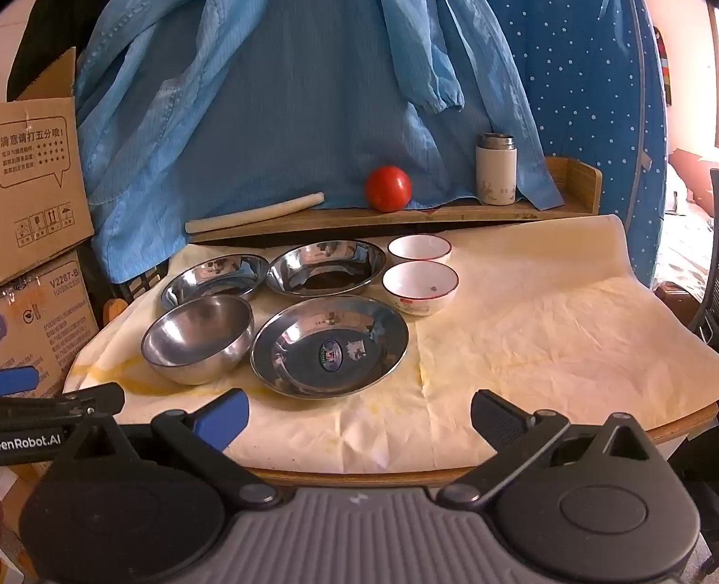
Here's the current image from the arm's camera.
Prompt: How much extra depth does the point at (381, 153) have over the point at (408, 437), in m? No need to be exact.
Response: Approximately 0.27m.

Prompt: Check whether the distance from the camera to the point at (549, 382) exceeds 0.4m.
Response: Nope.

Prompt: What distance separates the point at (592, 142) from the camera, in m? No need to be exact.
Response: Approximately 0.46m.

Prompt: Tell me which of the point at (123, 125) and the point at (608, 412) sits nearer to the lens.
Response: The point at (608, 412).

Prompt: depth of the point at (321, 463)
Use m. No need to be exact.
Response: Approximately 0.22m.

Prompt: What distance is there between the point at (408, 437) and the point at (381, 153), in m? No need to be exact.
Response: Approximately 0.41m.

